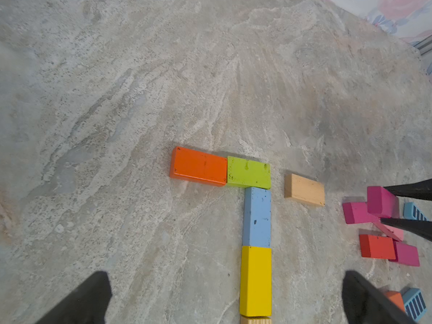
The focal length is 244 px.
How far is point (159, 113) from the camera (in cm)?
26.9
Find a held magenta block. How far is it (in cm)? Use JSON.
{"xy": [379, 201], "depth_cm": 27.2}
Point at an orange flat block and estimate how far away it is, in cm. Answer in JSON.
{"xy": [199, 165], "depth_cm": 25.7}
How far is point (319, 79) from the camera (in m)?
0.43
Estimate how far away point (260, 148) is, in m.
0.32
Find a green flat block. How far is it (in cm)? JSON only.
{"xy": [249, 173], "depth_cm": 28.3}
